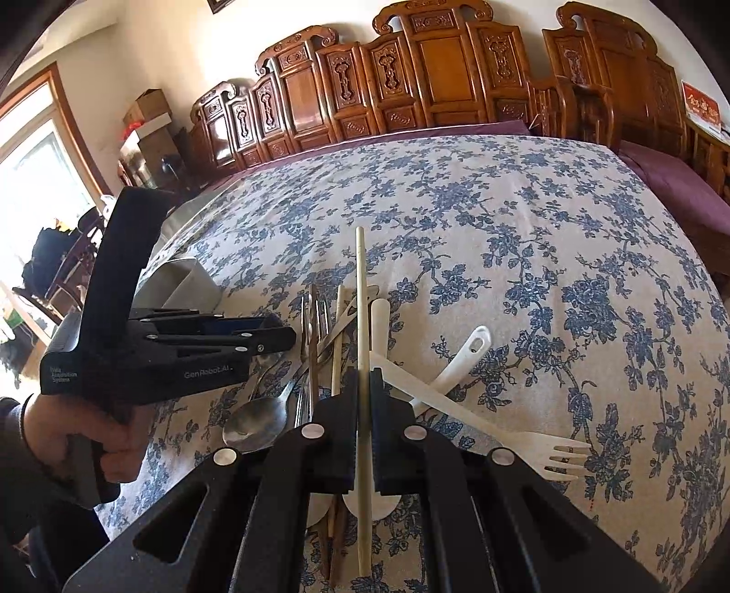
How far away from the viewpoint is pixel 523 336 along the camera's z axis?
6.54 inches

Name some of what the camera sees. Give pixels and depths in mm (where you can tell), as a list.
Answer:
- white fork [543,452]: 114 mm
- purple cushion [675,183]
- pale chopstick [361,319]

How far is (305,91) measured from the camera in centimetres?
107.5

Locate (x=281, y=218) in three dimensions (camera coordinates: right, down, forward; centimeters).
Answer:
(-12.7, -13.8, 40.7)

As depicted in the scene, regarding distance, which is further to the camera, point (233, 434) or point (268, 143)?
point (268, 143)

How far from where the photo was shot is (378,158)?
48.2cm

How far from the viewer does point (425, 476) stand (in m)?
0.060

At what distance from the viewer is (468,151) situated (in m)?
0.405

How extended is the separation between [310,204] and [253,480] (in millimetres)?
405

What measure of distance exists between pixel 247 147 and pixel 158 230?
1.711 meters

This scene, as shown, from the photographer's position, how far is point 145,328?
12.4 centimetres

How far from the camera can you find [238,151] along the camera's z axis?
143.9 cm

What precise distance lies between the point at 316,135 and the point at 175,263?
1210 millimetres

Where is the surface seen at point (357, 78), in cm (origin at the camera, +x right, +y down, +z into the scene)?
(-2.9, -103.8, 95.9)

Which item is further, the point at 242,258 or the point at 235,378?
the point at 242,258

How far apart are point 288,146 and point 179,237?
1023 millimetres

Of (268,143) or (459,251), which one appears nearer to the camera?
(459,251)

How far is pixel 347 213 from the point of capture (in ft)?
1.146
